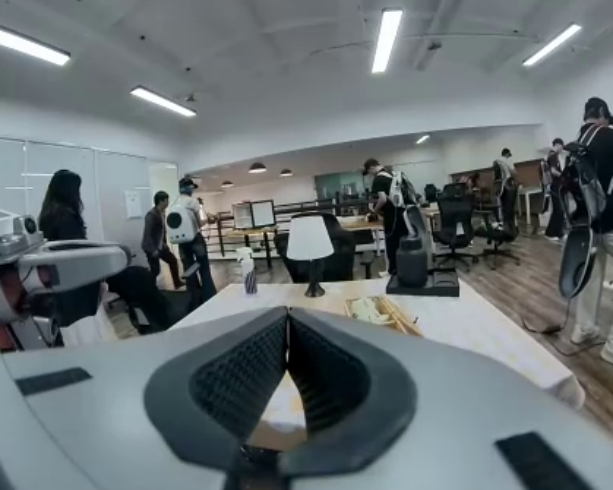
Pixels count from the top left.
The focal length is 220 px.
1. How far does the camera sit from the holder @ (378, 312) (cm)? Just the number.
72
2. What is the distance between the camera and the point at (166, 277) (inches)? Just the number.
146
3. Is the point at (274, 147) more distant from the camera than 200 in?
no
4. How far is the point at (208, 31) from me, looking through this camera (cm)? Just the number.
202
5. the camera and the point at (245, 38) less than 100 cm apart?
no
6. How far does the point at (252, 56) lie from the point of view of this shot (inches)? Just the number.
109
